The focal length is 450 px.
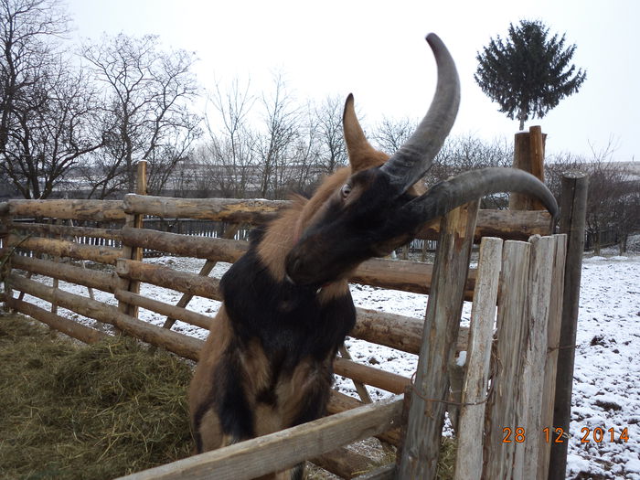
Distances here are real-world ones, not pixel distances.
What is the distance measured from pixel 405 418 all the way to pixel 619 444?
10.7 feet

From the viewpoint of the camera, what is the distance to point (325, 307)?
7.73ft

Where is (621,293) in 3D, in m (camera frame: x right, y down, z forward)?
(6.69, 1.18, 9.95)

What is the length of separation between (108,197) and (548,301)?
15564mm

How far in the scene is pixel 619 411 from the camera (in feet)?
15.6

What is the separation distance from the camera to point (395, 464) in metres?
2.24

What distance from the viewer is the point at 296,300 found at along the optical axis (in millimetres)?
2275

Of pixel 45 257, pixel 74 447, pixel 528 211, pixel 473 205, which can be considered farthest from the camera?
pixel 45 257

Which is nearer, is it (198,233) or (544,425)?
(544,425)

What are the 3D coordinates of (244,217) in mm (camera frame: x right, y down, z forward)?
(-725, -220, 4305)

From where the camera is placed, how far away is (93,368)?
4539 mm

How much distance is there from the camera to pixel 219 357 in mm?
2672

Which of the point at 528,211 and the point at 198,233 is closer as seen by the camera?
the point at 528,211

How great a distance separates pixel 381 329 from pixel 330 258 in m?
1.64

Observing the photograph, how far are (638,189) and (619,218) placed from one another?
107 inches

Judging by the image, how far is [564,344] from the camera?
2.72 m

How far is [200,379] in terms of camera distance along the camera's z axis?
9.52ft

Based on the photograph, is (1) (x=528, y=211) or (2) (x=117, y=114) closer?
(1) (x=528, y=211)

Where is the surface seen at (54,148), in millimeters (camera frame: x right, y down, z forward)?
(-7204, -2480, 12148)

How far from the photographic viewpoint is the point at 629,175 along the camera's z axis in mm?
23656

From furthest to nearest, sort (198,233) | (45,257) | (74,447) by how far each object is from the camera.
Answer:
(198,233)
(45,257)
(74,447)

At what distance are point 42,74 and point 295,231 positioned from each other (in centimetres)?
1262

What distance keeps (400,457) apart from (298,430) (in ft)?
2.33
